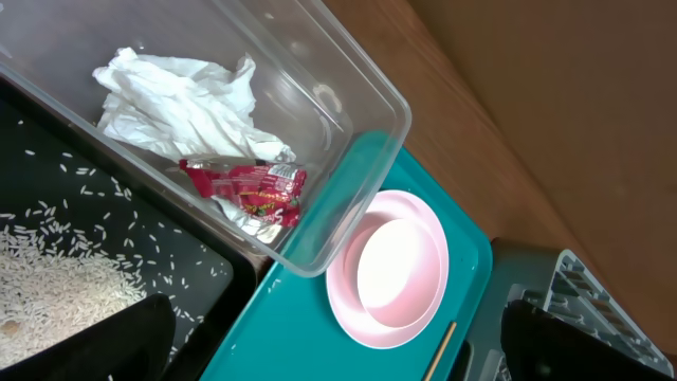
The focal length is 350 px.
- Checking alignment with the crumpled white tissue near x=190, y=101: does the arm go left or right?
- Easy: left.
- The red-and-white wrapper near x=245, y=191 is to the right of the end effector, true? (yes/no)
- No.
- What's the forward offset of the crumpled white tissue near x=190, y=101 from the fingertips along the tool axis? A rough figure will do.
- About 0.21m, forward only.
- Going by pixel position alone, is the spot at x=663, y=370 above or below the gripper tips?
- The spot at x=663, y=370 appears below the gripper tips in the shot.
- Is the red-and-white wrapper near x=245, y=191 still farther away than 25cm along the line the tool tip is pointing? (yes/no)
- No.
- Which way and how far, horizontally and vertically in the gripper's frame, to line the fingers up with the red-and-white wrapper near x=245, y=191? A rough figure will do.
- It's 0.08m to the left and 0.06m down.
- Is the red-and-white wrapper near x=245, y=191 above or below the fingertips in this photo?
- The red-and-white wrapper near x=245, y=191 appears above the fingertips in the photo.
